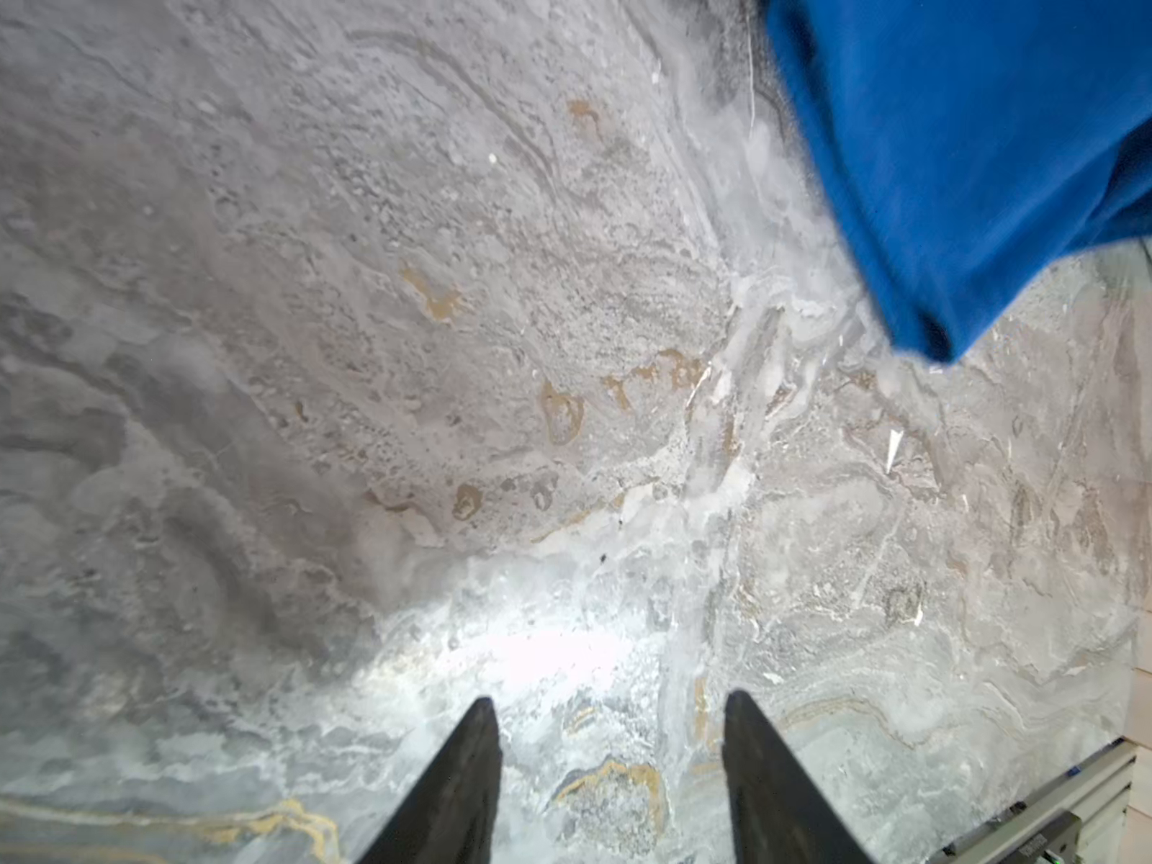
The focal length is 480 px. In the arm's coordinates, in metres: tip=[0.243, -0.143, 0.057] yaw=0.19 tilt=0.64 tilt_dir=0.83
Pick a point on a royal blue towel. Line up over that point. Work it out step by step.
Royal blue towel: pixel (1015, 130)
Spot straight below the gripper: (517, 626)
Offset right in the picture ≈ 0.153 m
Offset up in the picture ≈ 0.139 m
Picture right, in the arm's axes = (cos(yaw), sin(yaw)) = (cos(0.19), sin(0.19)) = (0.982, 0.189)
Picture up, in the arm's axes = (-sin(yaw), cos(yaw)) = (-0.189, 0.982)
Move = offset right * picture right + offset up * picture up = 0.153 * (0.982, 0.189) + 0.139 * (-0.189, 0.982) = (0.124, 0.165) m
Target = tip + move = (0.243, -0.143) + (0.124, 0.165) = (0.367, 0.022) m
Length of the move = sqrt(0.124^2 + 0.165^2) = 0.206 m
Lined up before moving (within 0.02 m)? 0.206 >= 0.02, so no
